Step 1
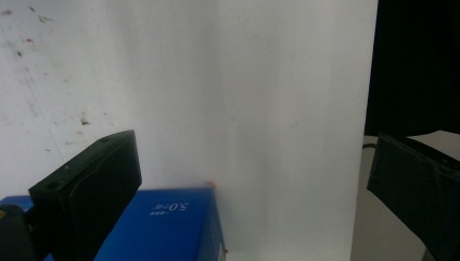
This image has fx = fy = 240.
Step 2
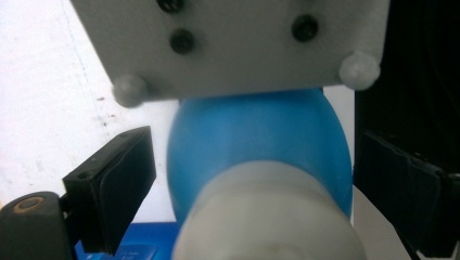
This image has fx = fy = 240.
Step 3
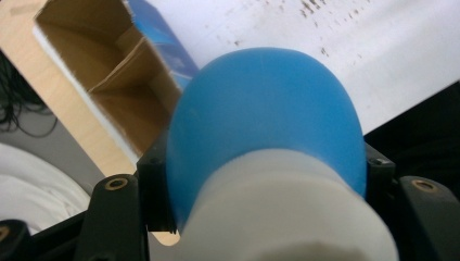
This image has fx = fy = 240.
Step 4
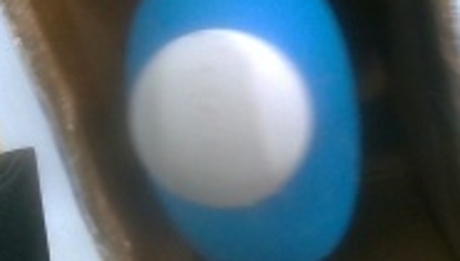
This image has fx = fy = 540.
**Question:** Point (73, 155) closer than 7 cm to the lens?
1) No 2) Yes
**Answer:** 1) No

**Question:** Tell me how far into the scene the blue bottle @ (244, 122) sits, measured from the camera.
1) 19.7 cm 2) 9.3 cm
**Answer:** 2) 9.3 cm

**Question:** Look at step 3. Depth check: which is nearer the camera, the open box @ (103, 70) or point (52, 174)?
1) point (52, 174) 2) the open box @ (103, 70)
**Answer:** 2) the open box @ (103, 70)

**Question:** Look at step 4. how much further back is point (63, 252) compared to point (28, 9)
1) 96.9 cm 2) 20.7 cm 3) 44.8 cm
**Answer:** 2) 20.7 cm

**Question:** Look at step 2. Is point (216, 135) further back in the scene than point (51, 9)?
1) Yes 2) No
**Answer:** 2) No

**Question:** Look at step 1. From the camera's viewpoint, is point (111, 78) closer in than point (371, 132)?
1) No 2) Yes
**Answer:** 2) Yes

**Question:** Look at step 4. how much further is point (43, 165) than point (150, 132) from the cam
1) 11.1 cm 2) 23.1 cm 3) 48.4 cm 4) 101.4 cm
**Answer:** 2) 23.1 cm

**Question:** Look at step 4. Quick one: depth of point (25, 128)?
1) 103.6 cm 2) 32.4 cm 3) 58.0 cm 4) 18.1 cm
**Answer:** 2) 32.4 cm

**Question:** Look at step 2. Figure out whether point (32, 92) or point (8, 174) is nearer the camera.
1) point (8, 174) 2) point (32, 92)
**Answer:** 2) point (32, 92)

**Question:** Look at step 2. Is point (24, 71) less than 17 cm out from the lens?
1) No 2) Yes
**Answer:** 1) No

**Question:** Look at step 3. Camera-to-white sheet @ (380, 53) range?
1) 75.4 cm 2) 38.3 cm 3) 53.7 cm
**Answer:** 2) 38.3 cm

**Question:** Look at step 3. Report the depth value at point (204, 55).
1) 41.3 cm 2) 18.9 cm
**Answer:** 1) 41.3 cm

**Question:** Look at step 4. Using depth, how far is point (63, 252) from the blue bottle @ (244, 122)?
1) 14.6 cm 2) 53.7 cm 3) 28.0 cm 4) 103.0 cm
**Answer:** 3) 28.0 cm

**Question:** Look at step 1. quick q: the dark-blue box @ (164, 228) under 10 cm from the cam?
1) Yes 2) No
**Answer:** 2) No

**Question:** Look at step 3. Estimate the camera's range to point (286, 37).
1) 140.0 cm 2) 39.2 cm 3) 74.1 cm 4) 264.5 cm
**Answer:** 2) 39.2 cm

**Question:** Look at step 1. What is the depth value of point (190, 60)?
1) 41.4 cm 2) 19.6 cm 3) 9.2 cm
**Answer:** 2) 19.6 cm

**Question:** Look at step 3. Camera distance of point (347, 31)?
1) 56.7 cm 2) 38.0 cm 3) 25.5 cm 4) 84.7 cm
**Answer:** 2) 38.0 cm

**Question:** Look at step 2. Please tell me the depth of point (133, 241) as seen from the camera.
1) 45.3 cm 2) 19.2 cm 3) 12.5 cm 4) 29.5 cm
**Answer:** 4) 29.5 cm

